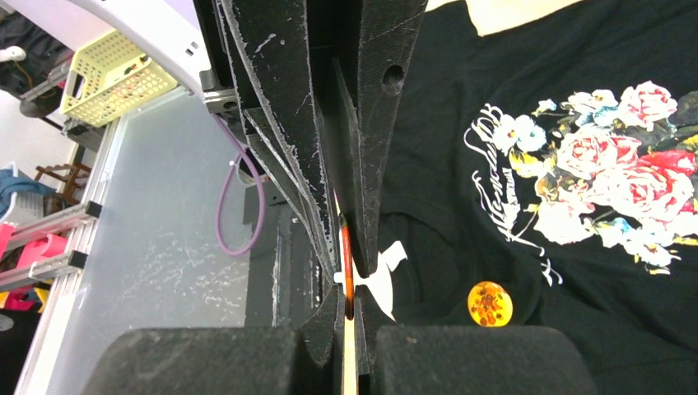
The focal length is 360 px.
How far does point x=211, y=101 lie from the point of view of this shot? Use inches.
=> Roughly 6 in from the viewpoint.
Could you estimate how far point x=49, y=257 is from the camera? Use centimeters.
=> Depth: 72 cm.
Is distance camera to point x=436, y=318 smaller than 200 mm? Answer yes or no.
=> No
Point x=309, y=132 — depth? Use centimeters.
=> 11 cm.
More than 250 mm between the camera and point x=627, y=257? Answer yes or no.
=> Yes
